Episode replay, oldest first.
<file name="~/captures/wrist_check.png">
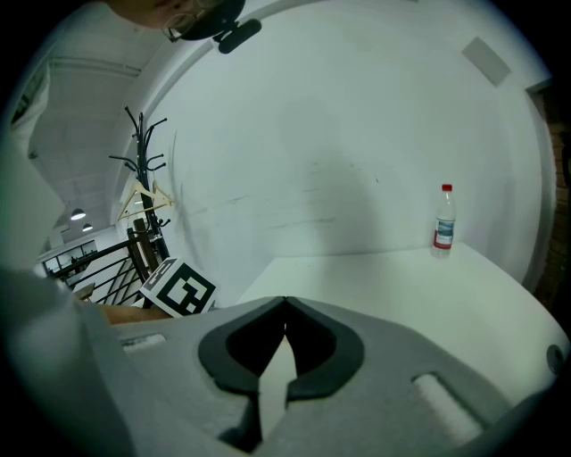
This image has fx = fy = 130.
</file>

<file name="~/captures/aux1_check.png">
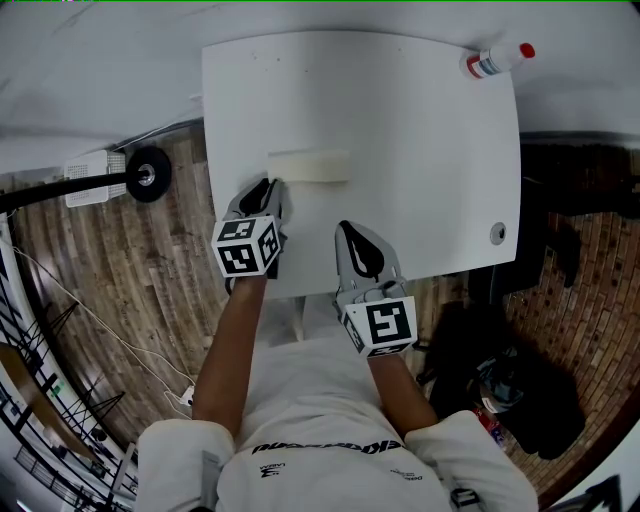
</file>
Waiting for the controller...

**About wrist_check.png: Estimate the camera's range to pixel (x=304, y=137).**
Around 44.2 cm

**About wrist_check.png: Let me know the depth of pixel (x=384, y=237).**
Around 42.8 cm

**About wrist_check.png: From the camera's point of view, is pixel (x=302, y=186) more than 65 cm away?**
No

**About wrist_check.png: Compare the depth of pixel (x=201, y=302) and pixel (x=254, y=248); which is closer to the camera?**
Pixel (x=201, y=302)

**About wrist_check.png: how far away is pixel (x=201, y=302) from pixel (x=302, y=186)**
Around 46.7 cm

